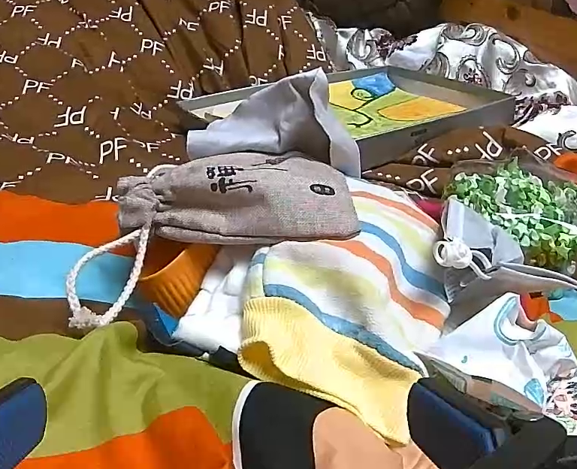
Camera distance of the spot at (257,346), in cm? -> 27.5 centimetres
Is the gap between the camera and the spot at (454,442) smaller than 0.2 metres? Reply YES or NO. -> YES
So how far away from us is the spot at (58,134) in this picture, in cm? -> 54.5 centimetres
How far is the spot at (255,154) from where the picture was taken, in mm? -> 370 millimetres
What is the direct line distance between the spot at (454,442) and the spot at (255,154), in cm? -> 28.4 centimetres
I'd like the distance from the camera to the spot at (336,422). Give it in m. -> 0.250 metres
